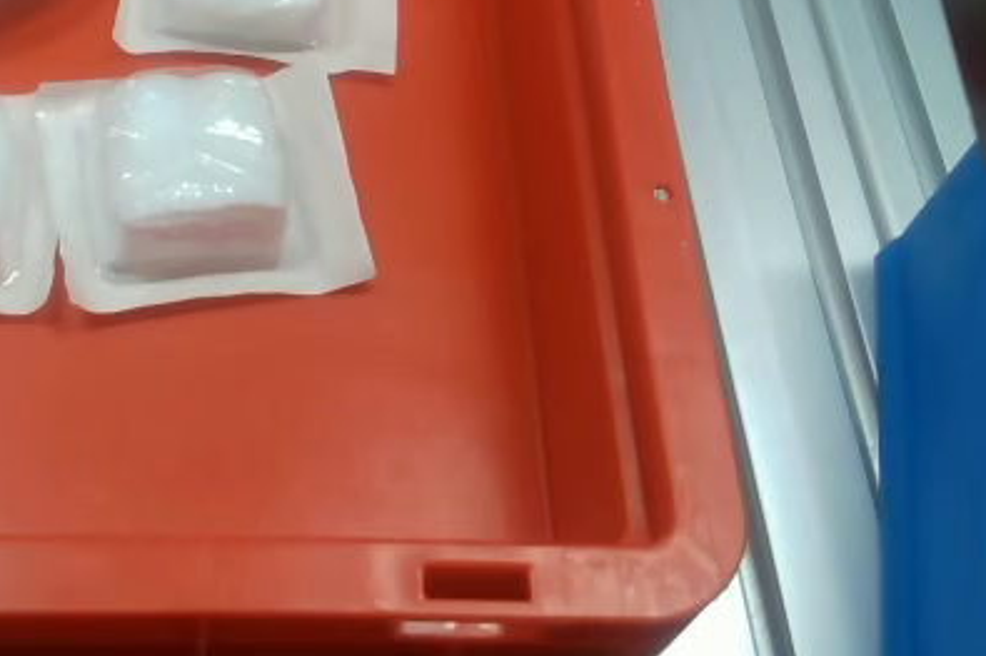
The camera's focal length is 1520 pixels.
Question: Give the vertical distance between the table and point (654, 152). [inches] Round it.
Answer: 3 inches

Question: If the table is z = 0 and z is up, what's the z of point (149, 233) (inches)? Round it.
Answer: 1 inch

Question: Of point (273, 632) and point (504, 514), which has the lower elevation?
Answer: Point (504, 514)

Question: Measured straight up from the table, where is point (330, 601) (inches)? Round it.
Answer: 3 inches

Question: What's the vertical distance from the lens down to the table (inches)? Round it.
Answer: 14 inches

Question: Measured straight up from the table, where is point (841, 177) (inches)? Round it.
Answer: 0 inches

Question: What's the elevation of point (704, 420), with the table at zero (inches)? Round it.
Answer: 3 inches

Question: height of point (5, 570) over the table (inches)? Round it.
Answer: 3 inches

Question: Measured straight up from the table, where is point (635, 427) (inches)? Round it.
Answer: 3 inches

